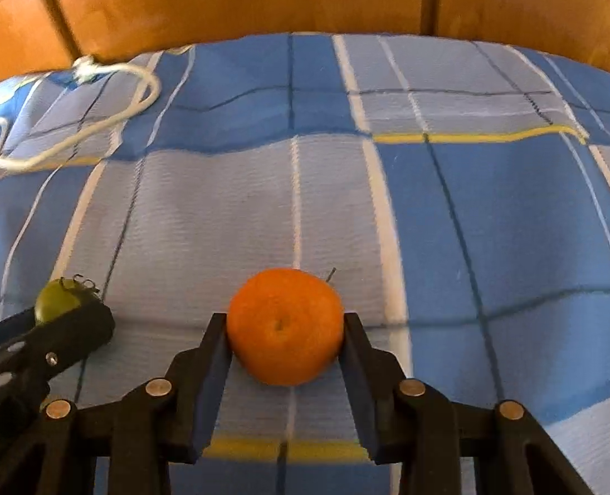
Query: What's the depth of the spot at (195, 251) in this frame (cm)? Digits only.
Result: 15.3
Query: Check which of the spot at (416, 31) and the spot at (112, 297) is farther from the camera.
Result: spot at (416, 31)
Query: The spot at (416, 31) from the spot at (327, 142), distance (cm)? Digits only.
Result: 21.1
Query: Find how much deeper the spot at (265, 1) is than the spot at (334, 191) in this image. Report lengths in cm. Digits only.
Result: 9.5
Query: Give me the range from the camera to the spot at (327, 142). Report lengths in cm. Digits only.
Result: 17.9
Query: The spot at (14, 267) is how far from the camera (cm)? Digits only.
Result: 15.4
